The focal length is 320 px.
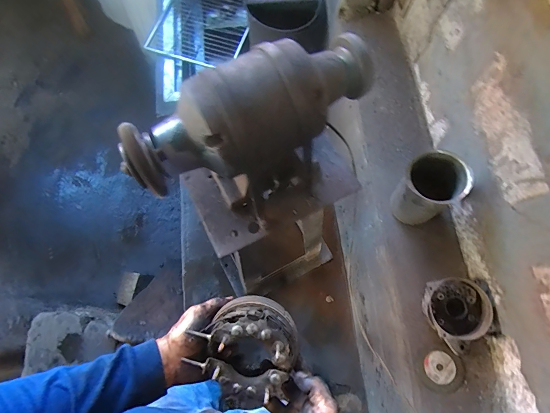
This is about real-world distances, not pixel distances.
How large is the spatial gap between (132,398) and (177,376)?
0.057 meters

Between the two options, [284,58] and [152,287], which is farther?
[152,287]

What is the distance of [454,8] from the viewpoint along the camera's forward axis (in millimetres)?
763

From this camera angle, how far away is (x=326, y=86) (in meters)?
0.465

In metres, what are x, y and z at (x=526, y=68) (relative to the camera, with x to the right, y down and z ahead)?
(0.464, -0.255, 0.585)

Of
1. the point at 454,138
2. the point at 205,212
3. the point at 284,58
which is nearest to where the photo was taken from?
the point at 284,58

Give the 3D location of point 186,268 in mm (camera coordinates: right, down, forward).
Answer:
(-370, 259, 1321)

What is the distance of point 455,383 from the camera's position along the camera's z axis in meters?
0.727

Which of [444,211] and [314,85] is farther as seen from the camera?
[444,211]

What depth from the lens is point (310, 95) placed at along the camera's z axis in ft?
1.437

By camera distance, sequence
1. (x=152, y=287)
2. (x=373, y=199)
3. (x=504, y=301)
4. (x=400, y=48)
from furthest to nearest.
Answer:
1. (x=152, y=287)
2. (x=400, y=48)
3. (x=373, y=199)
4. (x=504, y=301)

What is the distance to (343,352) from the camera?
4.010 feet

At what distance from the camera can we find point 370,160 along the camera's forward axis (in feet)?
3.077

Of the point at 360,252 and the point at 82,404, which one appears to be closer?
the point at 82,404

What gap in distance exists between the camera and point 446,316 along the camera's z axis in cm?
74.2

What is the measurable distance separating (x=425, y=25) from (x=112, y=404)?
1062mm

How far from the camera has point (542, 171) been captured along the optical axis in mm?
565

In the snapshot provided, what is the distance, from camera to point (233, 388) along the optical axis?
1.340 ft

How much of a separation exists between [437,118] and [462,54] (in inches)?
6.72

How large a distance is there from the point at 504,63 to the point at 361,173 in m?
0.424

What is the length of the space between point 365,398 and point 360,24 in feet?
4.365

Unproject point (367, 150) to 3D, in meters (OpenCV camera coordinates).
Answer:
(0.274, -0.168, 0.942)

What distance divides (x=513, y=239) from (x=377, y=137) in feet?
1.458
